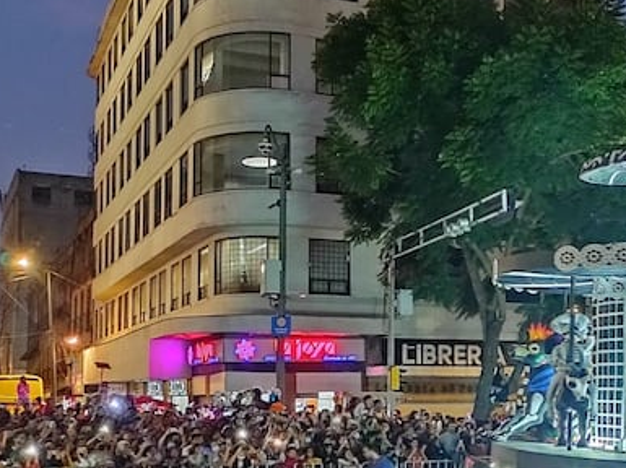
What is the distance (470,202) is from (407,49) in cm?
426

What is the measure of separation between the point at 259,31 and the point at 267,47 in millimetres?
614

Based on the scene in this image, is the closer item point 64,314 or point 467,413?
point 467,413

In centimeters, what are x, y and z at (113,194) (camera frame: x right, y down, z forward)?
(-1106, -214, 5344)

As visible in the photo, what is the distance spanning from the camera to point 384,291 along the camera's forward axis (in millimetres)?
33175

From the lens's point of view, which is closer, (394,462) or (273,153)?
(394,462)

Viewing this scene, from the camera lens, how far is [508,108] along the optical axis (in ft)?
74.4

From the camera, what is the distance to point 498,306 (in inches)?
1040

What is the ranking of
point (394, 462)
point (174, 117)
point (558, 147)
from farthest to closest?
point (174, 117) → point (558, 147) → point (394, 462)

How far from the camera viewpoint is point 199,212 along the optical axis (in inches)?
1324

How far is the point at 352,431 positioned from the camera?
19.6 meters

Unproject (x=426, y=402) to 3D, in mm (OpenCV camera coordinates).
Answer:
(4174, 6165, 34160)

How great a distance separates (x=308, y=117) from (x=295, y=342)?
7.79 metres

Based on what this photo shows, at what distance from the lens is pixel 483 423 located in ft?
75.7

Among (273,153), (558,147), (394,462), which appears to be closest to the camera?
(394,462)

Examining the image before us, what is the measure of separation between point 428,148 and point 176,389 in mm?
16754

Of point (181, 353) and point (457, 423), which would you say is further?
point (181, 353)

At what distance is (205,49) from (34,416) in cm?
1564

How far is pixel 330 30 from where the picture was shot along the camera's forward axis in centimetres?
2924

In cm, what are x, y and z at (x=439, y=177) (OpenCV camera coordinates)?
(341, -149, 2558)

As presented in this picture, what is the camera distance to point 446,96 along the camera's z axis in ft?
81.0

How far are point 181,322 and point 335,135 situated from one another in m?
11.2

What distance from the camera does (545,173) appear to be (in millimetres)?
22713
